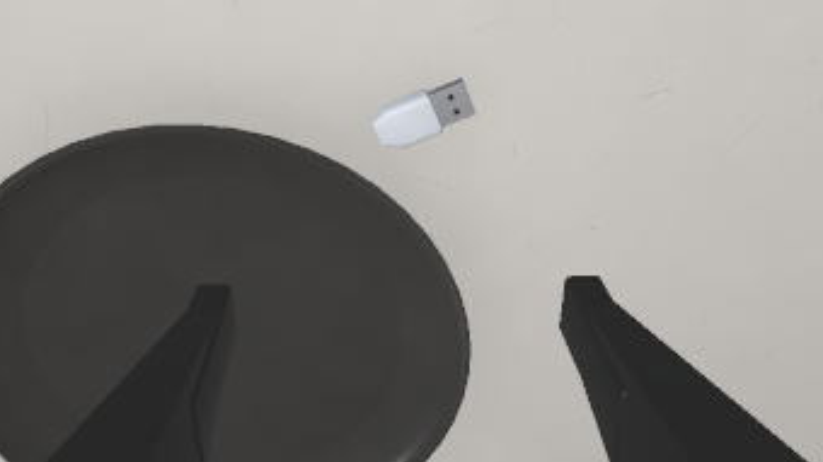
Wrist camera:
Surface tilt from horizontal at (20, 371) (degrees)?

18°

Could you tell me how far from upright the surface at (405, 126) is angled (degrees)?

89°

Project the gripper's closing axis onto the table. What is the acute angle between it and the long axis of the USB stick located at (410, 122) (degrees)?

22°

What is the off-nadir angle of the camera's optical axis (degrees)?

31°

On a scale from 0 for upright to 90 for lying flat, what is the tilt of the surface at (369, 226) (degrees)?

71°

